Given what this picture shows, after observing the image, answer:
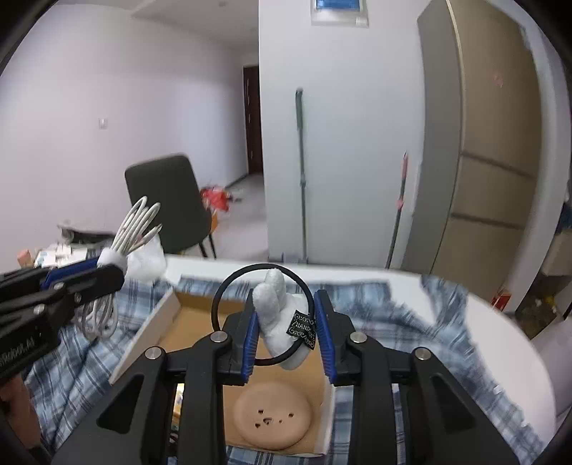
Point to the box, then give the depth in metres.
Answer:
(161,322), 0.268 metres

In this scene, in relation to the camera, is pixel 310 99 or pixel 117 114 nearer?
pixel 310 99

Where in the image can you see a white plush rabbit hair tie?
[274,304]

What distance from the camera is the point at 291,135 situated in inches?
46.18

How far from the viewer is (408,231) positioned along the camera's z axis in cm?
126.9

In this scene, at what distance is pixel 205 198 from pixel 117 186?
3.325 feet

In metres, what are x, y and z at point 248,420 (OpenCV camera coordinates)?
(-0.036, 0.183, 0.164)

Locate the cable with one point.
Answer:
(138, 222)

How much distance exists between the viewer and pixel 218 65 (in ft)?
8.044

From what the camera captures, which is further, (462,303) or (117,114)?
(117,114)

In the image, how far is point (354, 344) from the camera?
0.071m

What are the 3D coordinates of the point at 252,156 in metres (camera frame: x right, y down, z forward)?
(-0.622, -1.578, 3.955)

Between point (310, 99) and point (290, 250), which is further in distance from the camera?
point (290, 250)

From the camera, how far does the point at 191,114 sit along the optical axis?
2212mm

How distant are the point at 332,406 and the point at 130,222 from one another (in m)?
0.231

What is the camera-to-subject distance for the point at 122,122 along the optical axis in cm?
130.5

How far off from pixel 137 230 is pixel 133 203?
1003 millimetres

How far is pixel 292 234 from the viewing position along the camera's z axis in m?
1.480

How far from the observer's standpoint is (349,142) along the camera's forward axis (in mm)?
1112

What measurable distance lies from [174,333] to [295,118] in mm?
1202

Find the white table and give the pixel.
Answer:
(501,343)
